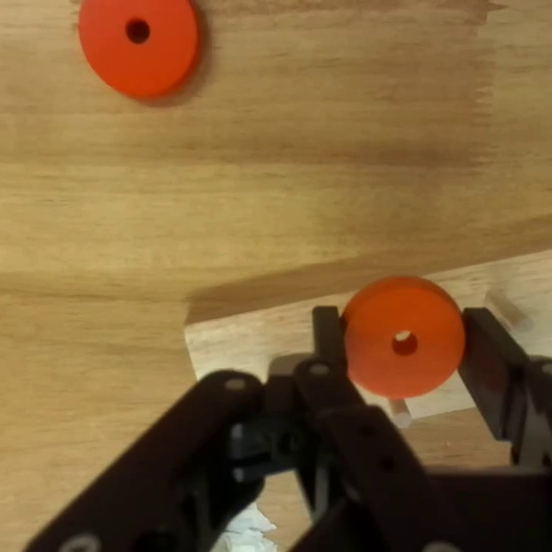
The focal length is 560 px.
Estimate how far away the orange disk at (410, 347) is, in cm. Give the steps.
Actual size: about 3.6 cm
Opposite edges: (356, 293), (445, 382)
Size in the image = sqrt((445 - 356)^2 + (382 - 293)^2) = 126 px
Depth = focal length * actual size / size in the image = 560 * 3.6 / 126 = 16.0 cm
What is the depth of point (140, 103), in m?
0.18
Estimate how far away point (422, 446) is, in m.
0.22
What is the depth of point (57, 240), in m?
0.19
